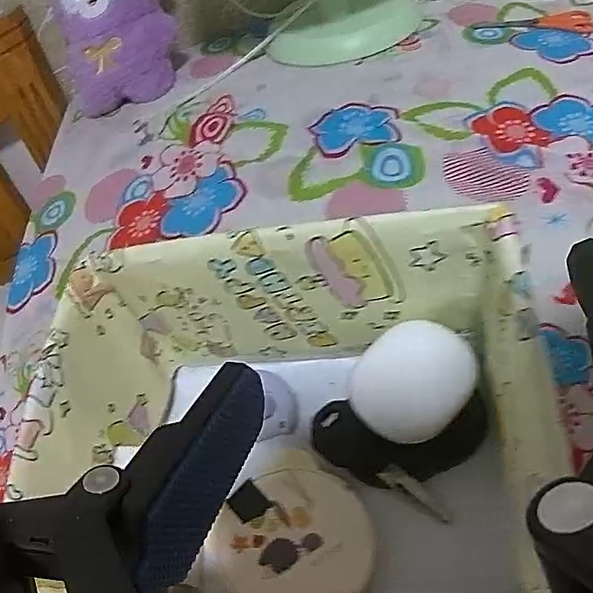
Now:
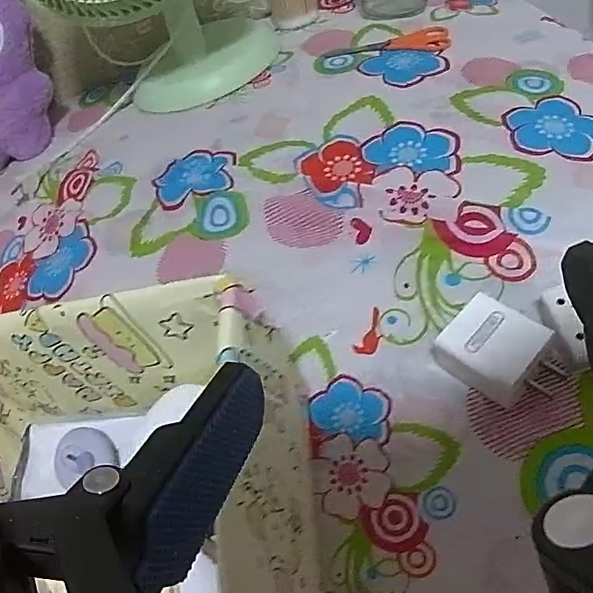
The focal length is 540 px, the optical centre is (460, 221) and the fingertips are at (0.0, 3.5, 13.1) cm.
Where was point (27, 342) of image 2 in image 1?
[229, 268]
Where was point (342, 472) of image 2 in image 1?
[560, 413]
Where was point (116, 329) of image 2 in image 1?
[354, 256]
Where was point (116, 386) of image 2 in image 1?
[321, 323]
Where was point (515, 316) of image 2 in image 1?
out of view
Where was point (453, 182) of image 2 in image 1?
out of view
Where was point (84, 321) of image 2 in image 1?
[317, 245]
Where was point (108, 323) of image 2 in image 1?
[346, 249]
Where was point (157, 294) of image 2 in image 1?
[413, 220]
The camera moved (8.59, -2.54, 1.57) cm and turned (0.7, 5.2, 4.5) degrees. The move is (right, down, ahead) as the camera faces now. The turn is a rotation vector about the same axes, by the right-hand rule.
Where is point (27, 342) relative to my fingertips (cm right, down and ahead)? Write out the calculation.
Same point in image 1: (229, 268)
Lens distortion: too large to triangulate
Depth by eye ≈ 18.3 cm
Right of the camera ≈ -19.8 cm
Down from the camera ≈ 5.5 cm
Offset = (right, down, depth) - fingertips = (-19.8, 5.5, 18.3) - (0.0, 3.5, 13.1) = (-19.8, 2.0, 5.2) cm
Between the fingers? no
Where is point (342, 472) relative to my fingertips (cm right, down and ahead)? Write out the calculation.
Same point in image 1: (560, 413)
Lens distortion: too large to triangulate
Depth by eye ≈ 23.2 cm
Right of the camera ≈ -5.6 cm
Down from the camera ≈ 11.9 cm
Offset = (right, down, depth) - fingertips = (-5.6, 11.9, 23.2) - (0.0, 3.5, 13.1) = (-5.6, 8.4, 10.1) cm
Between the fingers? no
